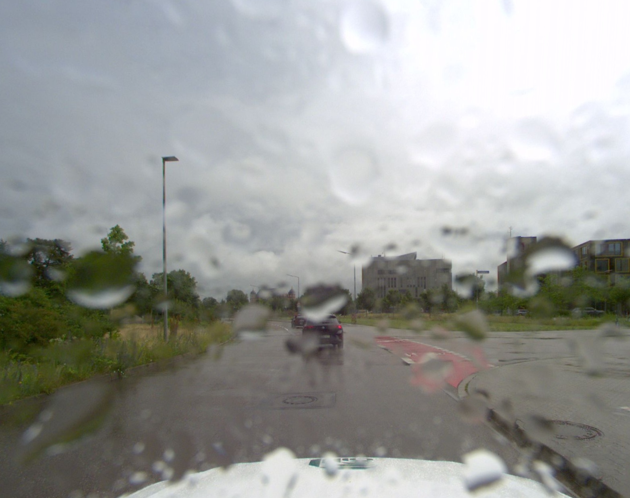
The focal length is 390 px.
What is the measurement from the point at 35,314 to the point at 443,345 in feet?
47.8

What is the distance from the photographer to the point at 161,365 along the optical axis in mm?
12642

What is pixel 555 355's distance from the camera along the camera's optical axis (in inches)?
491

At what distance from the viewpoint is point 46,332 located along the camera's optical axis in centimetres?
1164

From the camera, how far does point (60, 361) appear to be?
9167mm

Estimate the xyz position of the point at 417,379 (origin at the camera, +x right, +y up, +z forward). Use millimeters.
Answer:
(2227, -2772, 8055)

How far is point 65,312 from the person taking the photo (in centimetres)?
1454

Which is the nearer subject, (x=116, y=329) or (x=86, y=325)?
(x=86, y=325)

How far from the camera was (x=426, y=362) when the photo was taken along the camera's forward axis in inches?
435

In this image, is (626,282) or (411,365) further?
(626,282)

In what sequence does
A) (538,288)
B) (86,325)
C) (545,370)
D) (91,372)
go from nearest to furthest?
1. (545,370)
2. (91,372)
3. (86,325)
4. (538,288)

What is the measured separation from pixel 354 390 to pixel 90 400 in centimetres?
634

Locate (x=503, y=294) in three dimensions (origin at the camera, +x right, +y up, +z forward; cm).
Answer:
(3173, -746, 6361)

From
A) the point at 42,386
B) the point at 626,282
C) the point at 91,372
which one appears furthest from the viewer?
the point at 626,282

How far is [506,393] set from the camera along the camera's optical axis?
6.25 meters

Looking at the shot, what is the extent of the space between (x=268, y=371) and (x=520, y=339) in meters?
14.4

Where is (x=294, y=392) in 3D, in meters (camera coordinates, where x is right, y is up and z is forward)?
(-0.40, -2.79, 7.44)

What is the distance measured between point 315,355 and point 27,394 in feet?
32.1

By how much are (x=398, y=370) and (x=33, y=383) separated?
25.6 ft

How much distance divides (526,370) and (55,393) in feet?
33.7

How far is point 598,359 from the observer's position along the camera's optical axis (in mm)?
10571

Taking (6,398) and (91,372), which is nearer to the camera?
(6,398)

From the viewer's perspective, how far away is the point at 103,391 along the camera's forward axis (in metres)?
9.60
